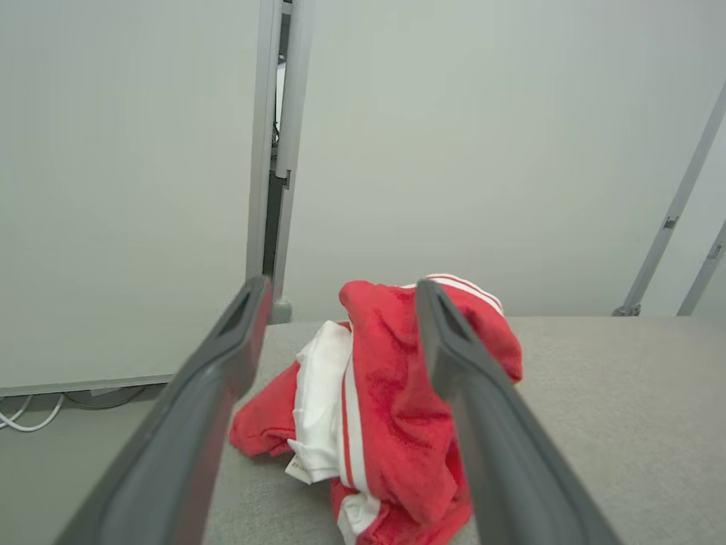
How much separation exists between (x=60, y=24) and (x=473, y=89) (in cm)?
65.1

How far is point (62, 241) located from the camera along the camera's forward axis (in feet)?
1.833

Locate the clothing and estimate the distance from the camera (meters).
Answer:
(395, 409), 0.212 meters

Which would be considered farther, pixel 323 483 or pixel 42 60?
pixel 42 60

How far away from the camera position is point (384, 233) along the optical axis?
76.5 centimetres

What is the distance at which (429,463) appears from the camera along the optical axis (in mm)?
197

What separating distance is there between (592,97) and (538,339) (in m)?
0.589

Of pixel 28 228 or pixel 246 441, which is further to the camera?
pixel 28 228

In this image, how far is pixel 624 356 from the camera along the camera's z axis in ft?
1.655

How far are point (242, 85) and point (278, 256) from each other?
0.991 feet

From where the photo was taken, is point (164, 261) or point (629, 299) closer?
point (164, 261)

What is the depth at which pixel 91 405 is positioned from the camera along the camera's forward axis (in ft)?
2.339

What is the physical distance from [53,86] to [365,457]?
62.3 centimetres

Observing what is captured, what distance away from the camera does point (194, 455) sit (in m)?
0.060

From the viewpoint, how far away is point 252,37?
54.1cm

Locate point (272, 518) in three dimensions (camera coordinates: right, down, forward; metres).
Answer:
(-0.061, 0.166, 0.244)

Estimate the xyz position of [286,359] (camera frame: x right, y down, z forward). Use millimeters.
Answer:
(-85, 95, 399)

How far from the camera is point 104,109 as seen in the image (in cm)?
50.9
